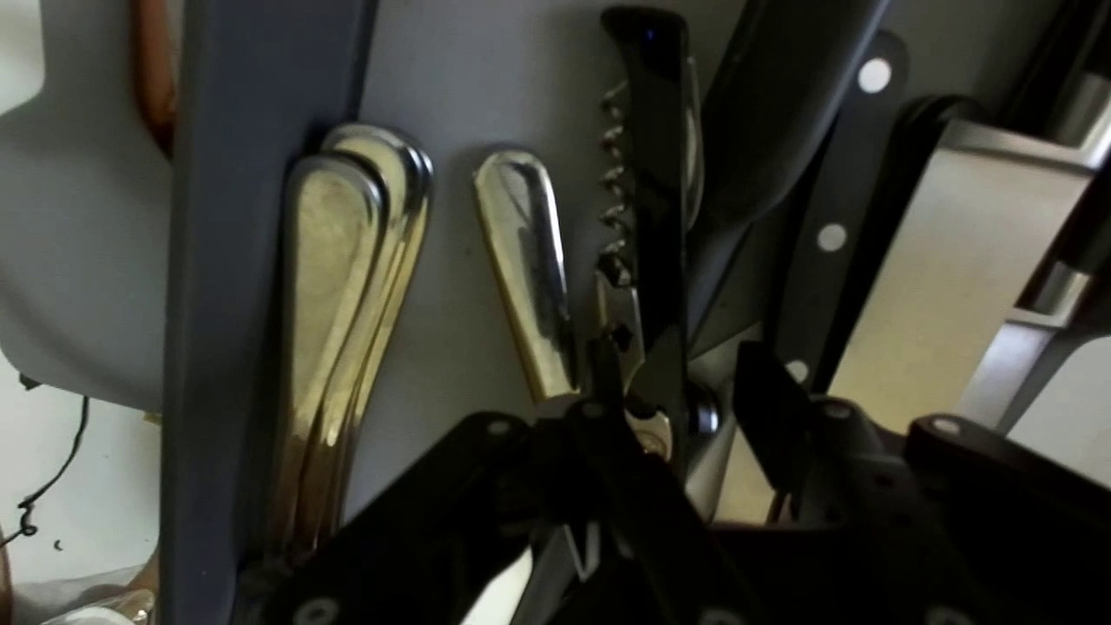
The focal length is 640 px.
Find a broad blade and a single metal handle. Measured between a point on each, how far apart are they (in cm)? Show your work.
Broad blade: at (937, 279), depth: about 16.2 cm
Single metal handle: at (524, 260), depth: about 16.9 cm
Gap across the image: about 10.6 cm
Depth gap = 16.9 - 16.2 = 0.7 cm
Straight-line distance = sqrt(gap across the image^2 + depth gap^2) = sqrt(10.6^2 + 0.7^2) = 10.6 cm
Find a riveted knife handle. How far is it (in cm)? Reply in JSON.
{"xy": [834, 218], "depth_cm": 16.1}
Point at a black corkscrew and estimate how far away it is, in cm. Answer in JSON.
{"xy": [657, 200], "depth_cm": 15.3}
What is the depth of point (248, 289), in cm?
15.7
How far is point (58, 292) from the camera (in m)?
0.174
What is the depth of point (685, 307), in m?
0.161
